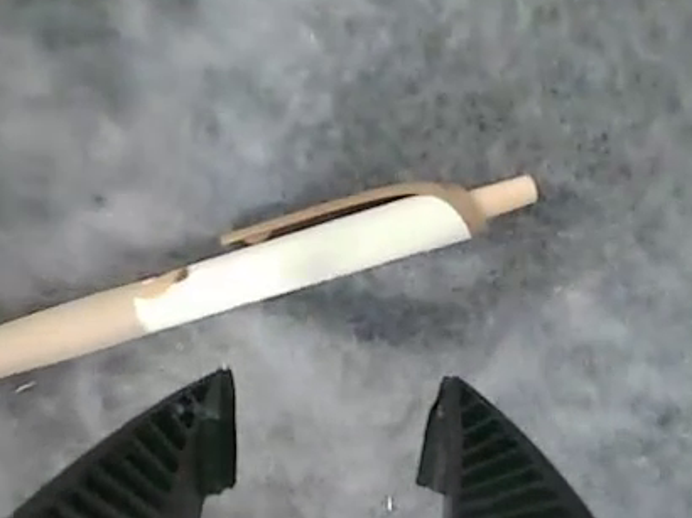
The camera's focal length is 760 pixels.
> how much further back is point (x=311, y=414) compared to point (x=358, y=27)
In mm, please. Answer in a sentence.
Relative to the camera, point (x=311, y=414) is deeper than point (x=358, y=27) by 22 millimeters.
